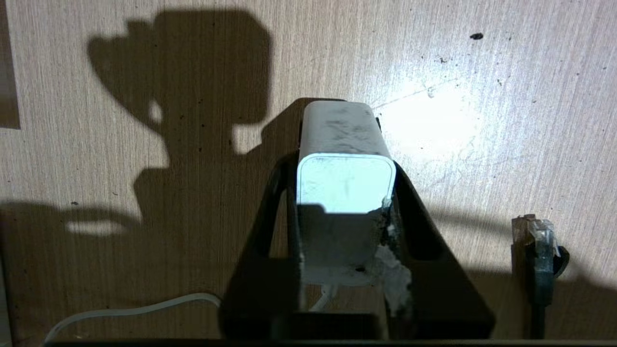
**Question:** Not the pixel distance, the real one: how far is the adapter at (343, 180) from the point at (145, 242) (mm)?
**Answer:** 126 millimeters

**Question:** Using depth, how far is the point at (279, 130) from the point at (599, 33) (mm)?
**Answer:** 157 millimeters

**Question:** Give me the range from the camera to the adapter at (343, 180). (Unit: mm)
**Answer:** 105 millimeters

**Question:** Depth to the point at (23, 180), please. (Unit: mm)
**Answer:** 165 millimeters

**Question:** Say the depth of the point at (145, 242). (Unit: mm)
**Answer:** 172 millimeters

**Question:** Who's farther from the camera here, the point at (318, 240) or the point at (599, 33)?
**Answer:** The point at (599, 33)

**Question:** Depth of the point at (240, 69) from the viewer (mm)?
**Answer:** 147 millimeters

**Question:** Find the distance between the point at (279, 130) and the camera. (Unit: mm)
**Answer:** 154 millimeters

